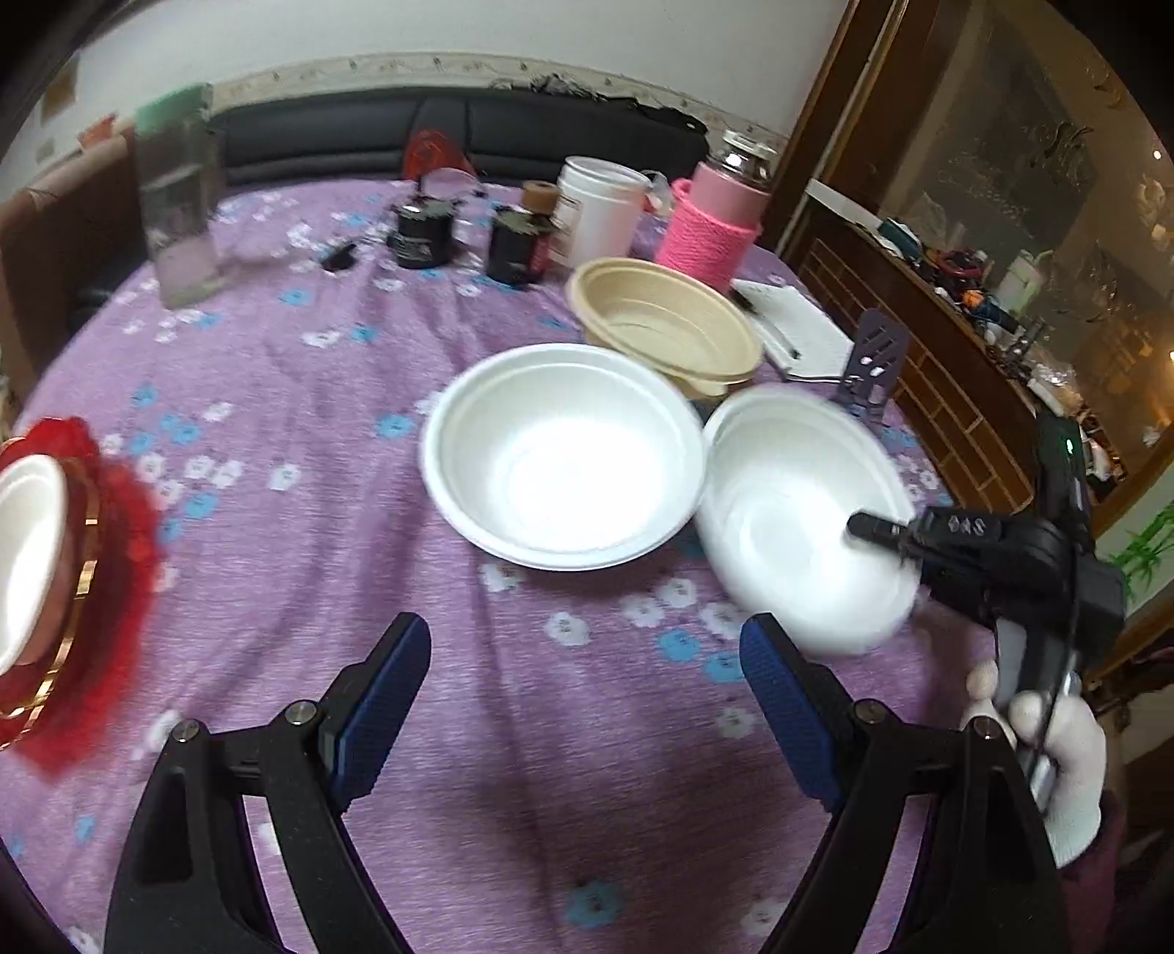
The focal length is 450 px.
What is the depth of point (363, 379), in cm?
26.0
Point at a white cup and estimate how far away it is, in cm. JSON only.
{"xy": [596, 216], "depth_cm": 36.3}
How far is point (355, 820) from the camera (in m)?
0.125
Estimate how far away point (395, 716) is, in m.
0.085
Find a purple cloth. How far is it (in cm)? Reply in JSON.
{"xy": [585, 783], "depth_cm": 16.1}
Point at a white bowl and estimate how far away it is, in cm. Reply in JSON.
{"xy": [556, 455], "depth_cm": 25.9}
